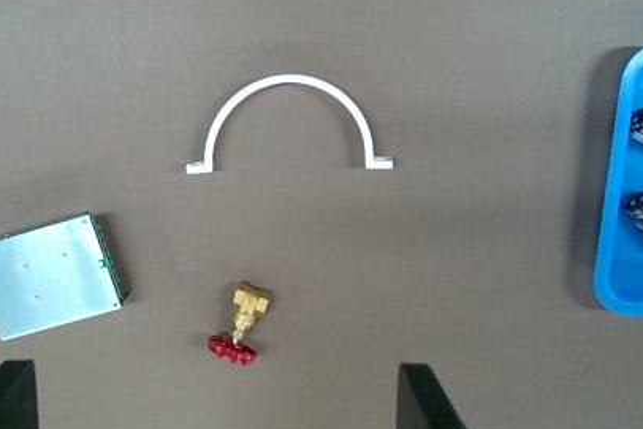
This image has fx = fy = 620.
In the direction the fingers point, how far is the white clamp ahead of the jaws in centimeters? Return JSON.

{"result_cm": 42.7}

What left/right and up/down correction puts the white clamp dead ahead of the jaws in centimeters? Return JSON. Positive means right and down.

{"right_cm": 12.0, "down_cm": -2.8}

